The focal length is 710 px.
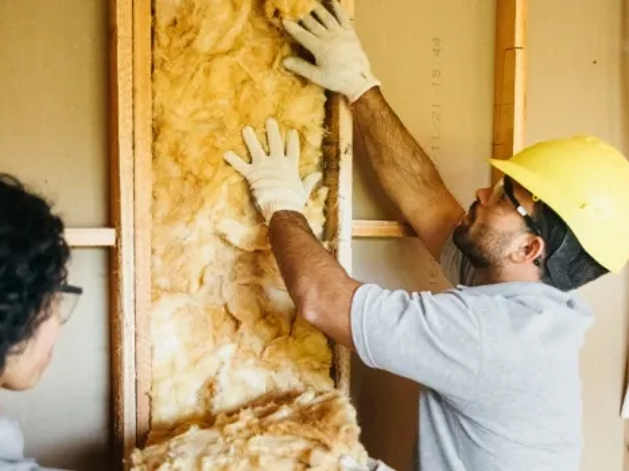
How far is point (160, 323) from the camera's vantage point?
175 centimetres

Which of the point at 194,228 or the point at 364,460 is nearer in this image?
the point at 364,460

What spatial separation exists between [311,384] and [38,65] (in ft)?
3.48

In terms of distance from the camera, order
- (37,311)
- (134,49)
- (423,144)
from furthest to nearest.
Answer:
(423,144)
(134,49)
(37,311)

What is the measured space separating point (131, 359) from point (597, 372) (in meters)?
1.65

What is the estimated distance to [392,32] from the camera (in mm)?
2144

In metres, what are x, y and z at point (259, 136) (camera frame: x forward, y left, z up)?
(1.82, 0.14, 0.25)

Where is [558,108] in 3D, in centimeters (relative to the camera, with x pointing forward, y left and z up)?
(237, -83, 44)

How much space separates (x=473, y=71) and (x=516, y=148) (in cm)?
32

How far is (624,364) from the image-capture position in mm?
2488

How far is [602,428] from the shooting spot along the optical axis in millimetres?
2490

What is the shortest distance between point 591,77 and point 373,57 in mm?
826

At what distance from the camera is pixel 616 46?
2.41 m

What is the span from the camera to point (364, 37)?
2.11 metres

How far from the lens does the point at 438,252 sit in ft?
6.57

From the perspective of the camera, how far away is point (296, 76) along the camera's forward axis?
1.85 m

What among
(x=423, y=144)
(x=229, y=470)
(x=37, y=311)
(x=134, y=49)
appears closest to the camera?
(x=37, y=311)

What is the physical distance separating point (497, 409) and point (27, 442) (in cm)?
116

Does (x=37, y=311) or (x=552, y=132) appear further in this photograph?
(x=552, y=132)

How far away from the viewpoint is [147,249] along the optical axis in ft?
5.59

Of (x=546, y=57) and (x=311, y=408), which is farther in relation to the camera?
(x=546, y=57)

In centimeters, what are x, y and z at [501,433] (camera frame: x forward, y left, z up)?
(159, -43, -45)

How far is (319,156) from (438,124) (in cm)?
51
